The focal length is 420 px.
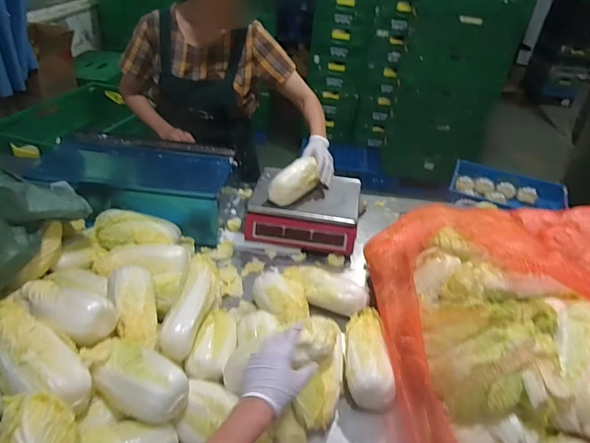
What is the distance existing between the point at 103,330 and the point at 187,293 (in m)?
0.157

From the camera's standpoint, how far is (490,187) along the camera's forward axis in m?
2.291

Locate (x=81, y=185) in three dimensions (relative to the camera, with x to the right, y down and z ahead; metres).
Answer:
(-0.523, -0.090, 1.036)

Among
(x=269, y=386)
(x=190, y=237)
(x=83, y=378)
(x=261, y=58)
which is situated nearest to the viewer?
(x=269, y=386)

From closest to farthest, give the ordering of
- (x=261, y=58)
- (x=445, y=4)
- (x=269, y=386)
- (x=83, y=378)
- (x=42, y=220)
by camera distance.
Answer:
(x=269, y=386) → (x=83, y=378) → (x=42, y=220) → (x=261, y=58) → (x=445, y=4)

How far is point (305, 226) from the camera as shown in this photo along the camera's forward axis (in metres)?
1.089

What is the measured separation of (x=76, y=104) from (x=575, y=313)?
6.228 ft

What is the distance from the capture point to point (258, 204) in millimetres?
1095

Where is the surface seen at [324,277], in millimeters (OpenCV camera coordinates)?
(67, 126, 948)

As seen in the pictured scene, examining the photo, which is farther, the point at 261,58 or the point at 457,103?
the point at 457,103

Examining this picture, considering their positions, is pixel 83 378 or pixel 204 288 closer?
pixel 83 378

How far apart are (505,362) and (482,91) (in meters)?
2.245

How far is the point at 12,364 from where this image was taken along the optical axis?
0.624m

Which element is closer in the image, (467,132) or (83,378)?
(83,378)

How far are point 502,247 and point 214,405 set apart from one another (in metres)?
0.622

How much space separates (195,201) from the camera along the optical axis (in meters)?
1.131

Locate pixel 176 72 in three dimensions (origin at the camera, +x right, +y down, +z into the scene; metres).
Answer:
(-0.353, -0.444, 1.241)

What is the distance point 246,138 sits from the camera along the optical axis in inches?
55.07

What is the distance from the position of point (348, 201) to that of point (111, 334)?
0.656m

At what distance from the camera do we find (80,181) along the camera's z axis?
1.032 metres

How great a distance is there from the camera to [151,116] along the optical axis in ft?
4.196

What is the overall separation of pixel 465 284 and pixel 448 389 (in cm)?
19.5

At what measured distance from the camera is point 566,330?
642 millimetres
